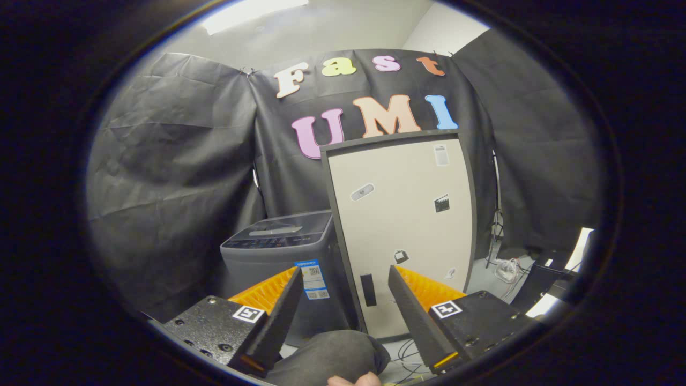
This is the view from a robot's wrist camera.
Is the floor at <484, 281> farther from the camera than the surface at <434, 94>? Return a boolean. Answer: false
i need the depth for the surface at <425, 129> Answer: 631mm
What's the range from the camera to the surface at <208, 193>? Answer: 461mm
How far does the surface at <317, 169> lie from the point of view of this shot? Answer: 604mm
what depth is the surface at <313, 161> at Answer: 602mm
What's the range from the camera to the surface at <295, 135>? Answer: 595mm
Distance of the floor at <484, 281> relative to the surface at <317, 169>? Answer: 738mm
Kindly provide the distance between the surface at <313, 161> and the surface at <434, 94>. Answer: 702mm
